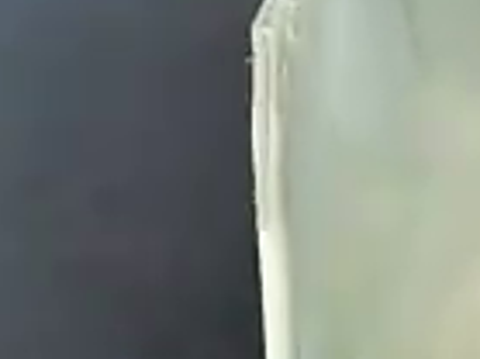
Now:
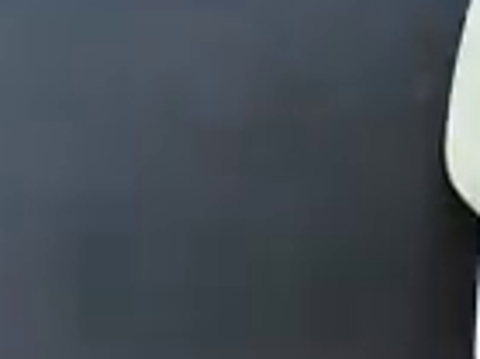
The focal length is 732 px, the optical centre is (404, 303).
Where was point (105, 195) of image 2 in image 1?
[29, 10]
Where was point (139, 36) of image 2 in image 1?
out of view
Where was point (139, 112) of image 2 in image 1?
out of view
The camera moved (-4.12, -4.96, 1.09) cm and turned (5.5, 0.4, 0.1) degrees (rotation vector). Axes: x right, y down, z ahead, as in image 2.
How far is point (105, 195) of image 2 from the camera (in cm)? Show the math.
In image 1: (29, 10)
Lens distortion: too large to triangulate
Estimated depth ≈ 22.4 cm
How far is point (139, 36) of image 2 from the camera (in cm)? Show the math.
In image 1: out of view, so can't triangulate
Estimated depth ≈ 22.8 cm
